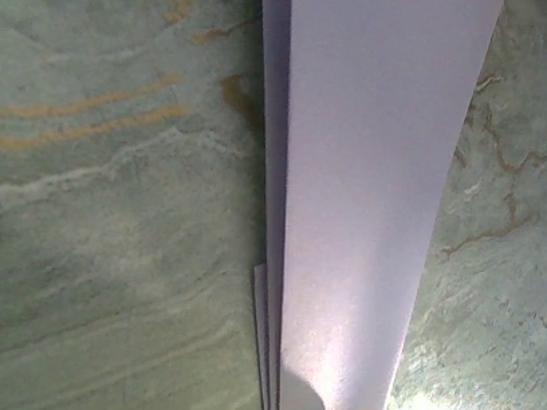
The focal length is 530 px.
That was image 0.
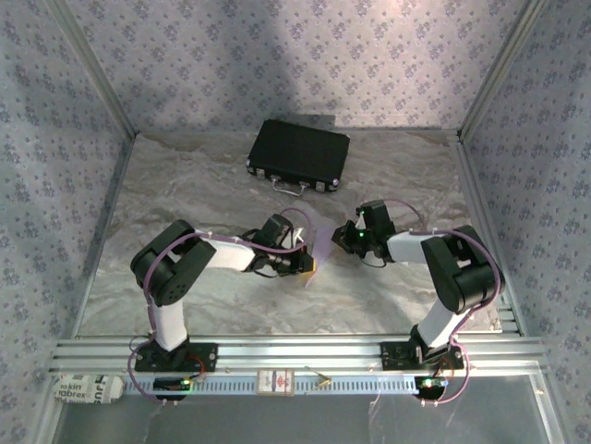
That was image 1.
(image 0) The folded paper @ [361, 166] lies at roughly 8.6 centimetres from the camera.
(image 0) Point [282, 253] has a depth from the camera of 7.7 centimetres.
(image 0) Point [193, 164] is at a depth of 6.7 centimetres.
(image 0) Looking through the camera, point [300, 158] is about 7.6 centimetres away.
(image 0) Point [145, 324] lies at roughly 6.5 centimetres from the camera.
